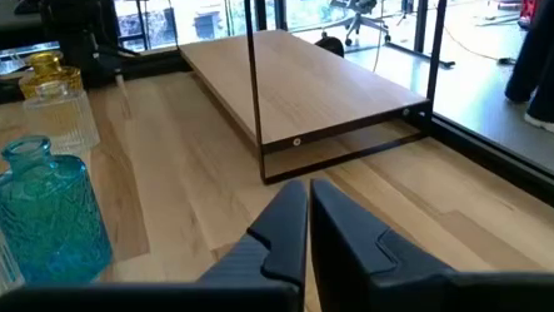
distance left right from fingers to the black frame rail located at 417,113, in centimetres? right 15.9
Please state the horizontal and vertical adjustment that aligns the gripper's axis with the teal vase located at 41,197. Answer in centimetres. left 15.9 and down 7.9
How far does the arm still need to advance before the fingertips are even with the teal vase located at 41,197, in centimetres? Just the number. 13.4
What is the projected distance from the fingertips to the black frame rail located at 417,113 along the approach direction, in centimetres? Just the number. 34.6
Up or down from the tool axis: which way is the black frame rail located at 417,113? down
